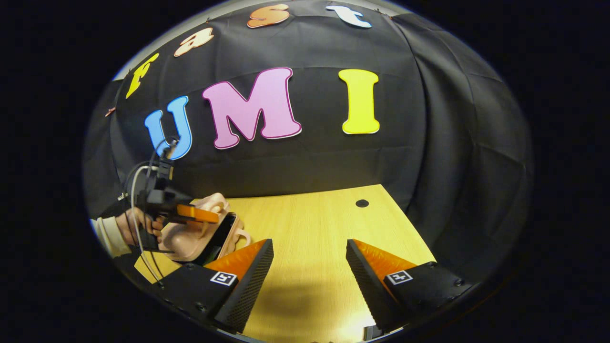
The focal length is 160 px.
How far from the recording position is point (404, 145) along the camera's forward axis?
0.61 metres

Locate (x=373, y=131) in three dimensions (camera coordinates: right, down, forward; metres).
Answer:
(0.283, -0.213, 0.571)

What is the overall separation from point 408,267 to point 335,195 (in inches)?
25.28

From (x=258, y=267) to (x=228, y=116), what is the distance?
23.37 inches

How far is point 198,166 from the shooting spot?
609mm

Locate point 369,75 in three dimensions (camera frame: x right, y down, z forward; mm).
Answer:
(254, -461, 445)

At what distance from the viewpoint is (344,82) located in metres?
0.46

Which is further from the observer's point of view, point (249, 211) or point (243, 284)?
point (249, 211)

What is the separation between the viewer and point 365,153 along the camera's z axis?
62.7cm

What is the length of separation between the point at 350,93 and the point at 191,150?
2.437ft

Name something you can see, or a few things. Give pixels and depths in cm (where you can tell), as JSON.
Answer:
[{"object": "tabletop", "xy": [310, 224], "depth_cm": 54.6}, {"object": "suitcase", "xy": [185, 241]}]

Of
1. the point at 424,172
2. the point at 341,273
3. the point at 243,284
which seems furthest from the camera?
the point at 424,172

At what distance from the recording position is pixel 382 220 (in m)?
0.49

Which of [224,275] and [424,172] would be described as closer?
[224,275]

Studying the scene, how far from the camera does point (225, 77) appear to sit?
41.5 cm

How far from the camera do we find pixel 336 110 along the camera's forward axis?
52.1 centimetres

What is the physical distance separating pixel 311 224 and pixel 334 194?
0.746 feet

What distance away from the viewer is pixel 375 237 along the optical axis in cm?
42.6
